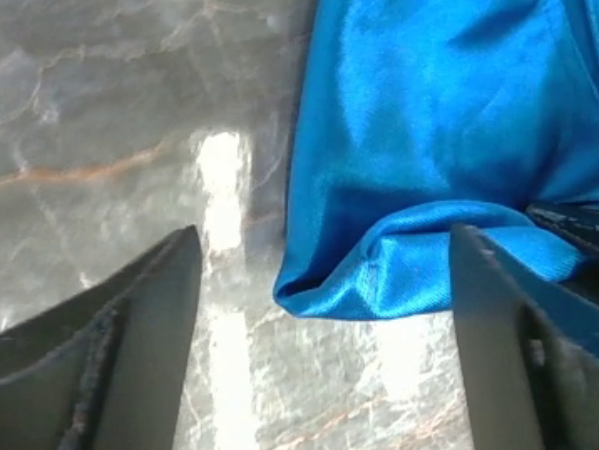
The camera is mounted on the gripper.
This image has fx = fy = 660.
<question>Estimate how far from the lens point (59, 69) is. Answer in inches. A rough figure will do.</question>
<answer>Close to 6 in.</answer>
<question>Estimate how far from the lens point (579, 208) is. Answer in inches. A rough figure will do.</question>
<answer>Close to 9 in.</answer>
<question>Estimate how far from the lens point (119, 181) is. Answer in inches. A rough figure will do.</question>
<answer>Close to 7 in.</answer>
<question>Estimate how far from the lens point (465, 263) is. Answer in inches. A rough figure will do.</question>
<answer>Close to 5 in.</answer>
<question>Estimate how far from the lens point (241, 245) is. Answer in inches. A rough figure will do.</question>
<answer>Close to 8 in.</answer>
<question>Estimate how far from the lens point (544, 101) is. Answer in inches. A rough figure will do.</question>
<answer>Close to 8 in.</answer>
